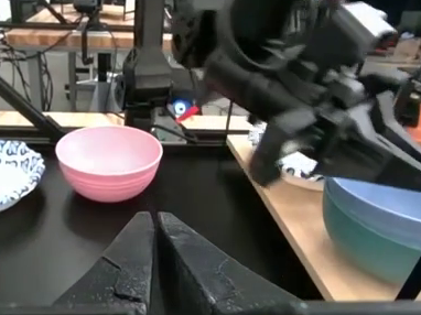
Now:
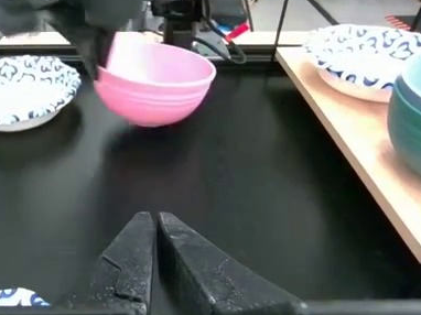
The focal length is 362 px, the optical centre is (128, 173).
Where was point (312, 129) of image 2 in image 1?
[261, 212]
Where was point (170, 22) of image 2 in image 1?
[130, 111]
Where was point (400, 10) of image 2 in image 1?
hidden
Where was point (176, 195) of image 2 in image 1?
hidden
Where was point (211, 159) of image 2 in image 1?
hidden
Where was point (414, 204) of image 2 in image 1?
[349, 291]
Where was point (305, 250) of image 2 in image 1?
out of view
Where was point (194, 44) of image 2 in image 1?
[153, 130]
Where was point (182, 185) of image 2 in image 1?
hidden
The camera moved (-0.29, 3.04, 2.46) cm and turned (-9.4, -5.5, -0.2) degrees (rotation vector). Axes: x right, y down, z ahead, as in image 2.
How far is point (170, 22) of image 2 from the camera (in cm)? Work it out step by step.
Same point in image 1: (130, 111)
Lens distortion: small
Corrected for the turn = (130, 111) rotated by (9.4, 5.5, 0.2) degrees = (166, 47)
Disparity in y = 47 − 22 = 25 px
Pixels from centre = 47 − 173 = -126 px
Depth = (focal length × move down − pixels from centre × move ahead) ÷ disparity = (362 × 3.04 − (-126) × 2.46) ÷ 25 = (1100.48 − (-309.96)) ÷ 25 = 1410.44 ÷ 25 = 56.4 cm
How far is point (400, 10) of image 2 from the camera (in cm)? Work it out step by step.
Same point in image 1: hidden, so can't triangulate
Depth ≈ 316.8 cm
